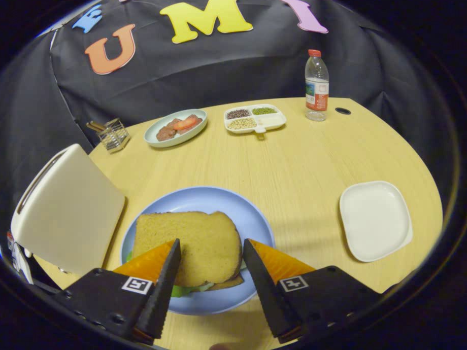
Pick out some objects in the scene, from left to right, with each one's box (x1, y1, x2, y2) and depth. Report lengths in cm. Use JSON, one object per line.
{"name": "sandwich", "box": [131, 212, 243, 295], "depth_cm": 14.3}
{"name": "meat slice", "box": [156, 118, 181, 141], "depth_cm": 45.5}
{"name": "white divided tray", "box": [224, 104, 287, 133], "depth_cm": 38.2}
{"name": "plastic water bottle", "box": [305, 50, 329, 121], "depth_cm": 26.7}

